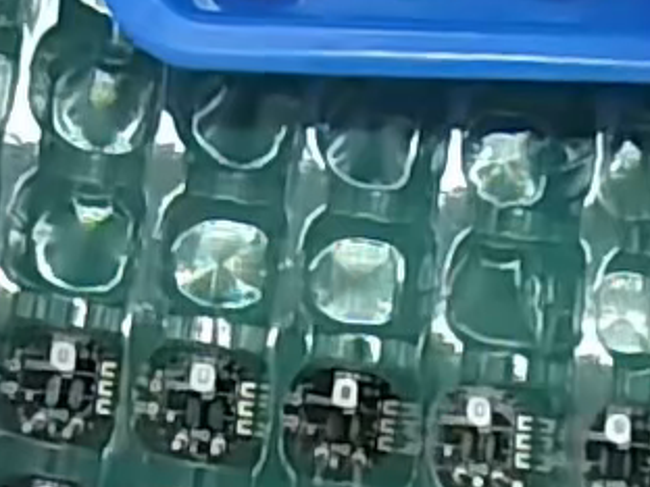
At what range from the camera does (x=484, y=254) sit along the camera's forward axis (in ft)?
0.877

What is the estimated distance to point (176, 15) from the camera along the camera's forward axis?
0.228 metres

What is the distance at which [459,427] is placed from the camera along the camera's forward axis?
0.864 ft

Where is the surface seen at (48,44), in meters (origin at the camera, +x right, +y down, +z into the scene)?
(-0.063, -0.045, 0.260)

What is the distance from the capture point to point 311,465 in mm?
260

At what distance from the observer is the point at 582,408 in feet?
0.803

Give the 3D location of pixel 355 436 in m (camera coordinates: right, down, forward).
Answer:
(0.006, 0.043, 0.261)

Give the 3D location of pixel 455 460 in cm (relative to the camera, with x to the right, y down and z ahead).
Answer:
(2.9, 4.8, 26.3)

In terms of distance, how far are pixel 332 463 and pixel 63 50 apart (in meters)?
0.111

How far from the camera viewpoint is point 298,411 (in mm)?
261

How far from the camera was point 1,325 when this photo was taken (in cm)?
24.0

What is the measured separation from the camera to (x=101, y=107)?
0.274m

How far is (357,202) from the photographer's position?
25.4 cm
